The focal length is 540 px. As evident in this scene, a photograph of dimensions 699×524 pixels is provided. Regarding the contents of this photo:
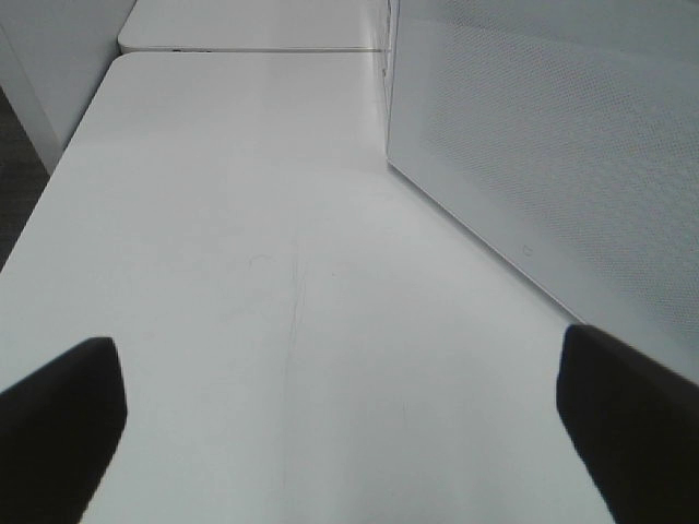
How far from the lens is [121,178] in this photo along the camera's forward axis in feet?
1.784

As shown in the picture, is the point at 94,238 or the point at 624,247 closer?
the point at 624,247

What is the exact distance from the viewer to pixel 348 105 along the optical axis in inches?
24.68

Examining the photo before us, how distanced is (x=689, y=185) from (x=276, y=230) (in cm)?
32.1

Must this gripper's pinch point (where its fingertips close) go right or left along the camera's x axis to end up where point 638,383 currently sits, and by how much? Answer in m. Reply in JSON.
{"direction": "right", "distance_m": 0.050}

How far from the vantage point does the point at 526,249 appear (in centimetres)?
42.8

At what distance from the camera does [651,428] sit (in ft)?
0.298

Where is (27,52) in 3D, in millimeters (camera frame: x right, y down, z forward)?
(-305, -177, 519)

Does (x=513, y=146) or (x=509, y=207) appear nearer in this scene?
(x=513, y=146)

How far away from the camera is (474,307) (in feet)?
1.428

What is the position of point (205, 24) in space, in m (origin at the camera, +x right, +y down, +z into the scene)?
(-0.198, -0.298, 0.758)

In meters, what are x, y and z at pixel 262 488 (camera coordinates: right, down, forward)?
(-0.054, 0.158, 0.343)

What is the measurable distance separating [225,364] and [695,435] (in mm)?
359

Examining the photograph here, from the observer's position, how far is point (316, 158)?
22.17 inches

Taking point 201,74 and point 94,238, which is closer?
point 94,238

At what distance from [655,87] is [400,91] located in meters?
0.225

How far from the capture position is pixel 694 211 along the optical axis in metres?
0.297

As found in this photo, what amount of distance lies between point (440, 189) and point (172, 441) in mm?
298

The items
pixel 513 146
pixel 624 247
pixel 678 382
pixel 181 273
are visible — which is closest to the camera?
pixel 678 382

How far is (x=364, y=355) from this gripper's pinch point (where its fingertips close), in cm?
29.2

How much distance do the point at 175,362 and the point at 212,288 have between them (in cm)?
7.1

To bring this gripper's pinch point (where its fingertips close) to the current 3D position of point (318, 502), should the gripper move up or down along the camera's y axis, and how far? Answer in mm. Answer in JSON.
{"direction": "down", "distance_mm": 133}

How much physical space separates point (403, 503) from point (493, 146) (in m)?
0.255

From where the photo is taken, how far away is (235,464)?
0.354 meters

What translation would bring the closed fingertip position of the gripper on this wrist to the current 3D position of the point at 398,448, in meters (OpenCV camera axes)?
(0.034, 0.108, 0.239)

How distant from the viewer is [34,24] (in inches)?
20.88

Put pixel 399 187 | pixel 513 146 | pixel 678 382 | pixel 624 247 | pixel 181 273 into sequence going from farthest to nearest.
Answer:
pixel 399 187 > pixel 181 273 > pixel 513 146 > pixel 624 247 > pixel 678 382
